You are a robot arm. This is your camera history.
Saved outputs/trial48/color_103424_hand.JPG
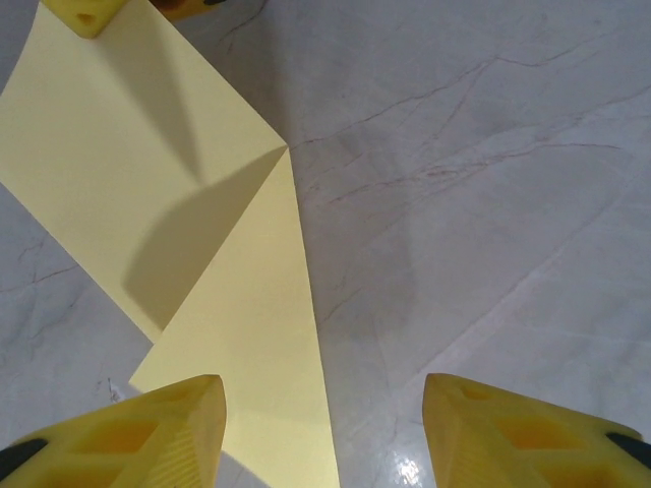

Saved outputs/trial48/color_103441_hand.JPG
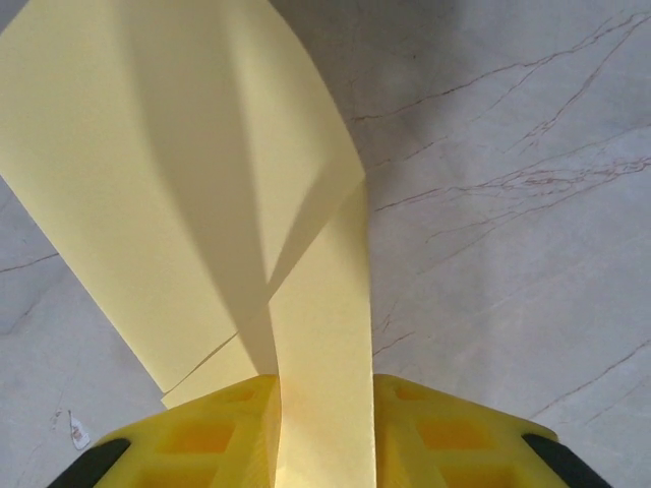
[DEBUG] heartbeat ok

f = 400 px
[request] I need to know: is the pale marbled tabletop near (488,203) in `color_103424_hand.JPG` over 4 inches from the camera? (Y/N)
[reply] Y
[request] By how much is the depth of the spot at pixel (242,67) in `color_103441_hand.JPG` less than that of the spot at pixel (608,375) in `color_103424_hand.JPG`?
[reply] 2.0 inches
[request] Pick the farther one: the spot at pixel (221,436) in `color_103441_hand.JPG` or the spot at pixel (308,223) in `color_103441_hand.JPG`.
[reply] The spot at pixel (308,223) in `color_103441_hand.JPG`
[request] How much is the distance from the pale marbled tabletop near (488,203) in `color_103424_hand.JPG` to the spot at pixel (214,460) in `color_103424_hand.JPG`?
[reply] 4.8 inches
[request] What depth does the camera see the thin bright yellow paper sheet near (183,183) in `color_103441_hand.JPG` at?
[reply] 4.0 inches
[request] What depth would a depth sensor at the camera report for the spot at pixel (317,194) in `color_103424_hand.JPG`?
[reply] 5.9 inches
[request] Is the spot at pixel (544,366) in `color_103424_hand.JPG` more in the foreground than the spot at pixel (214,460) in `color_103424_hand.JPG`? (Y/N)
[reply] N
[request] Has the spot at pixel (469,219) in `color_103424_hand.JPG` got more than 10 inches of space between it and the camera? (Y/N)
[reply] N
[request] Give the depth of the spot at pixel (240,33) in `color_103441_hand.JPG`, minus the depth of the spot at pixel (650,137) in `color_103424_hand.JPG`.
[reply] -2.0 inches
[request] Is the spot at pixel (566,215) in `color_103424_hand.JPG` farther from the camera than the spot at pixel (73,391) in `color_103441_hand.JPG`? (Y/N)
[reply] Y
